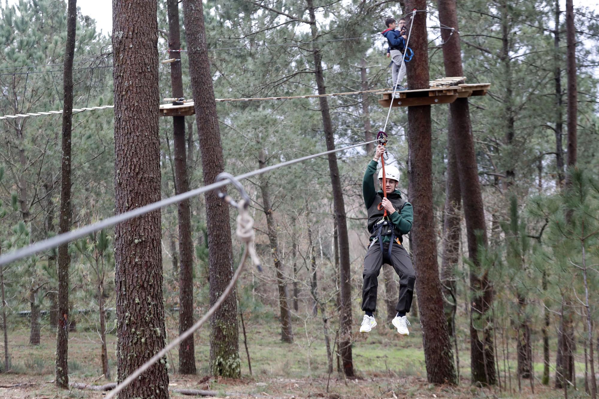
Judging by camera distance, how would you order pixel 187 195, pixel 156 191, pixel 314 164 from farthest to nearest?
1. pixel 314 164
2. pixel 156 191
3. pixel 187 195

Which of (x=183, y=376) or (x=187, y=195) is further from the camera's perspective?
(x=183, y=376)

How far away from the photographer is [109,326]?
90.5ft

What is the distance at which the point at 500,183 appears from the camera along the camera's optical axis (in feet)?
110

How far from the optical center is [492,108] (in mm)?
26859

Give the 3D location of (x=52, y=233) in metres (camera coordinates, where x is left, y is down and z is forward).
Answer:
(5.54, 0.77, 22.87)

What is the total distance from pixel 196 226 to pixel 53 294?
5108 millimetres

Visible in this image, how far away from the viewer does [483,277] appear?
793 inches

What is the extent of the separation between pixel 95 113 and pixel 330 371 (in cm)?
1183

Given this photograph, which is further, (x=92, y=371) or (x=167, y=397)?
(x=92, y=371)

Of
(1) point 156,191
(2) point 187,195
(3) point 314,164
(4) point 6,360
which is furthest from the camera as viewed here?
(3) point 314,164

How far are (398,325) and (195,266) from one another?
2277 centimetres

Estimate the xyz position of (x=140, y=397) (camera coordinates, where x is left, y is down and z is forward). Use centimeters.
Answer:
(169, 211, 1084)

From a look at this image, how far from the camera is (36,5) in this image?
32.7m

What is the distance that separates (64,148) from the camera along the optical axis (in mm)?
18047

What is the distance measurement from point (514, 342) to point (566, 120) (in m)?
9.14

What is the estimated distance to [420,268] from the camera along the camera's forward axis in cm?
1702

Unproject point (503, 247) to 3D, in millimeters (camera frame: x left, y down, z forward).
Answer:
(-3914, 917, 19500)

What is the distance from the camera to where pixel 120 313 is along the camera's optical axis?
1068 centimetres

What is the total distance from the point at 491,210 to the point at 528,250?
10.5 meters

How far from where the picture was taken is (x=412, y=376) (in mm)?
24672

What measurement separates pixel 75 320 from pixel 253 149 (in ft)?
27.1

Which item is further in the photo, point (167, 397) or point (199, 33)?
point (199, 33)
